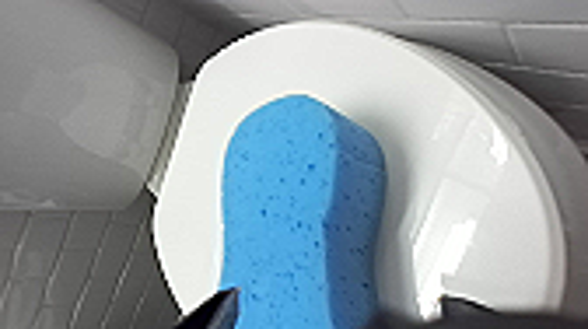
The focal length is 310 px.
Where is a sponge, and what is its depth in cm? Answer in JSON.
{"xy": [302, 218], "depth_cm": 18.3}
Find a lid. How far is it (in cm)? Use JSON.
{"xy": [439, 176], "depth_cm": 19.3}
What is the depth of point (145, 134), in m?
0.531
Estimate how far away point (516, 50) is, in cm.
26.4
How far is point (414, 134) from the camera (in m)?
0.209
